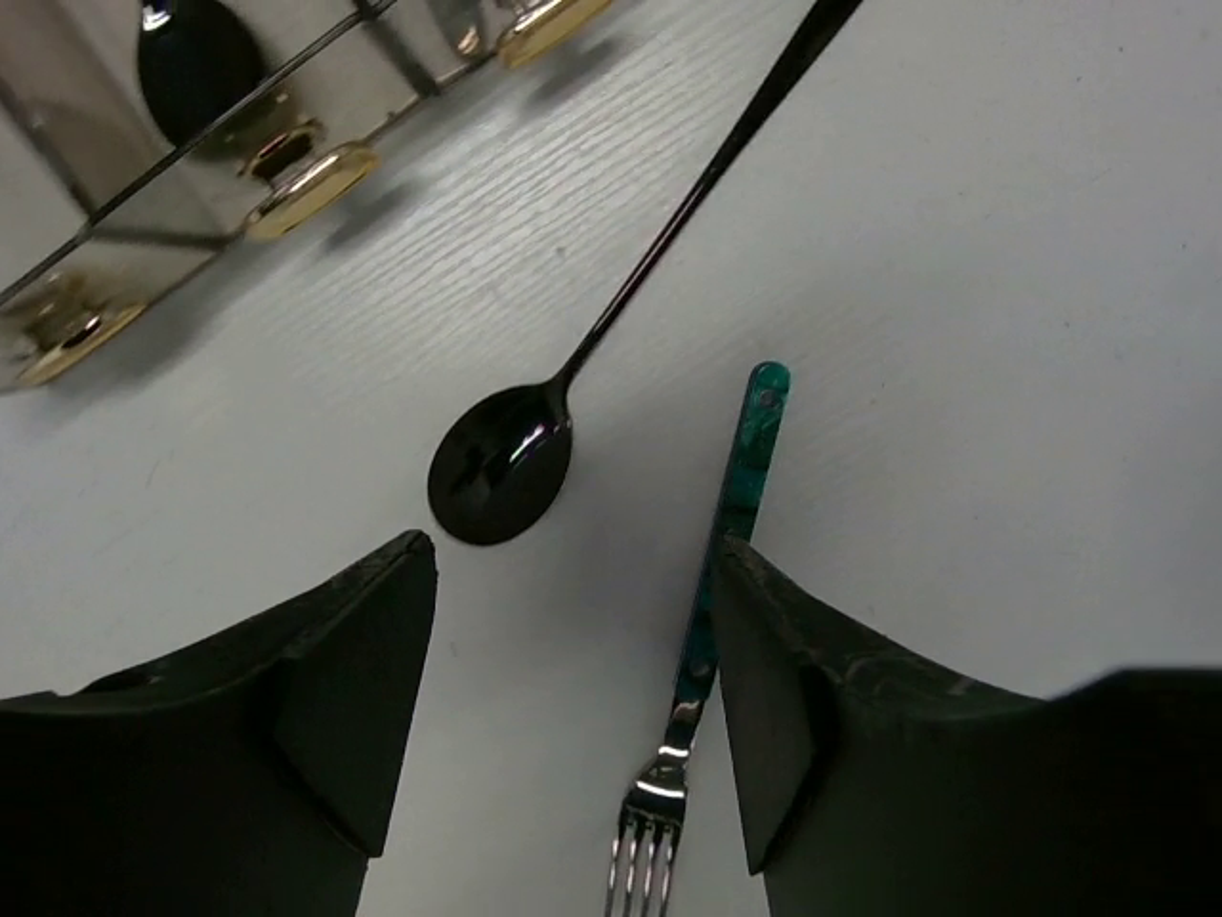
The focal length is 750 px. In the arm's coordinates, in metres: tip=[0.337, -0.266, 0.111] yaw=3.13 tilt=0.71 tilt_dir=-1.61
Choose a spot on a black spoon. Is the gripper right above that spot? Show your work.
Black spoon: at (499, 469)
Going straight down, the gripper lands at: (577, 463)
Error right in the image ≈ -0.023 m
Error up in the image ≈ 0.002 m
Image right, in the arm's axes = (cos(yaw), sin(yaw)) = (cos(3.13), sin(3.13)) = (-1.000, 0.012)
Image up, in the arm's axes = (-sin(yaw), cos(yaw)) = (-0.012, -1.000)
Move = error right * image right + error up * image up = -0.023 * (-1.000, 0.012) + 0.002 * (-0.012, -1.000) = (0.023, -0.002) m
New position = tip + move = (0.337, -0.266) + (0.023, -0.002) = (0.360, -0.268) m
Length of the move = sqrt(0.023^2 + (-0.002)^2) = 0.023 m
Lined up (within 0.02 m)? 0.023 >= 0.02, so no
